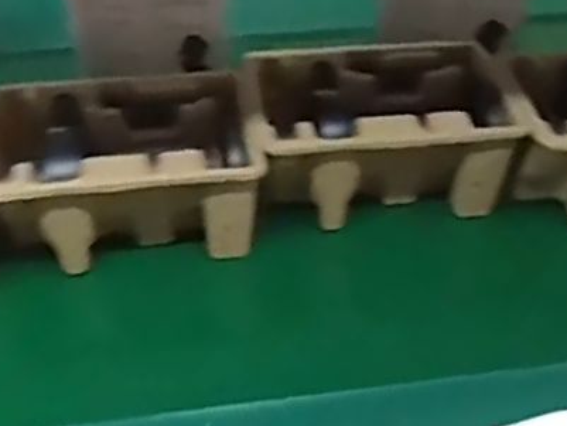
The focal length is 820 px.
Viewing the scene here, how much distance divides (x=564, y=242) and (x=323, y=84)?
0.898ft

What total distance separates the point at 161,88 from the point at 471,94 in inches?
10.88

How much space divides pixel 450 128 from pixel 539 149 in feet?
0.26

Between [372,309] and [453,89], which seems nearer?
[453,89]

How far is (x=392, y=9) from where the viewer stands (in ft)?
3.26

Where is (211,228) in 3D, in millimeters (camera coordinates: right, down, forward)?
(-61, 13, 693)

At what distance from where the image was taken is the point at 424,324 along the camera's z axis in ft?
2.77

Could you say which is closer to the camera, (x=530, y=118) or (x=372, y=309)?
(x=530, y=118)

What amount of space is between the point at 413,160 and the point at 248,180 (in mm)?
143

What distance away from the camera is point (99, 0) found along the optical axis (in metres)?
0.78

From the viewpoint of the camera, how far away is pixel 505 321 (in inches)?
33.26

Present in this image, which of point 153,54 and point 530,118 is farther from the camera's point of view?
point 153,54

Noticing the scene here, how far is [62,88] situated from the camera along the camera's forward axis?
719mm

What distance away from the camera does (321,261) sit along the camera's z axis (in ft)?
2.66

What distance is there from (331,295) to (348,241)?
3.03 inches

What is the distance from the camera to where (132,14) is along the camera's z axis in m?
0.80

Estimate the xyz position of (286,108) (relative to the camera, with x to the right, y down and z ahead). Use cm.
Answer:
(0.3, -9.4, 73.6)

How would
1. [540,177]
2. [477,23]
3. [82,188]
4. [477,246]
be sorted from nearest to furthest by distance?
[82,188], [540,177], [477,246], [477,23]

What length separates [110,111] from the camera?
2.339 feet

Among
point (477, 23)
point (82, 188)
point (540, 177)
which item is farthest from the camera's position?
point (477, 23)

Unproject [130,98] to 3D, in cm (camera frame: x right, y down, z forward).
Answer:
(-13.2, -9.9, 71.3)

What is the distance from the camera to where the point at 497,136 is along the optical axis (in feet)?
2.18

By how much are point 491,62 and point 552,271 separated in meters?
0.21
